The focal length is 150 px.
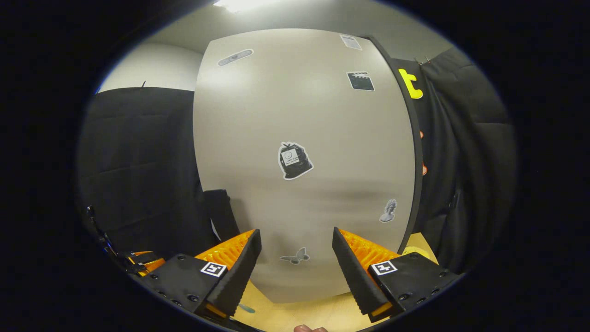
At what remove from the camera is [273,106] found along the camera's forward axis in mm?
216

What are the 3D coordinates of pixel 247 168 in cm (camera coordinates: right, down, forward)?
(-7.8, -0.3, 23.2)

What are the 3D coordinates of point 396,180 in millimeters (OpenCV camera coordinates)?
(173, 21, 212)

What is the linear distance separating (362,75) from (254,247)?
329 mm

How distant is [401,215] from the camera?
0.219 metres

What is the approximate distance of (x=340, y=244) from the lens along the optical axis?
119 mm

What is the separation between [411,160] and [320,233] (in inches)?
8.71

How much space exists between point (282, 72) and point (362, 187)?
0.263 m

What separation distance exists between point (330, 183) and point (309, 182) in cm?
3.3

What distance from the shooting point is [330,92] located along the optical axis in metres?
0.206

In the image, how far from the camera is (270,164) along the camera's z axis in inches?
8.96

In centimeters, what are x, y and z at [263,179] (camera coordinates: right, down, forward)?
(-5.2, 1.8, 23.1)

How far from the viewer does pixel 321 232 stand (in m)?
0.235

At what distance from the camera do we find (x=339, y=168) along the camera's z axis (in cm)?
21.9

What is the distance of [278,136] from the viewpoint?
8.72 inches

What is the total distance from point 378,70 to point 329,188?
27.3 centimetres

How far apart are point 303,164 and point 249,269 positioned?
17.4 cm

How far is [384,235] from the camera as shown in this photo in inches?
8.93
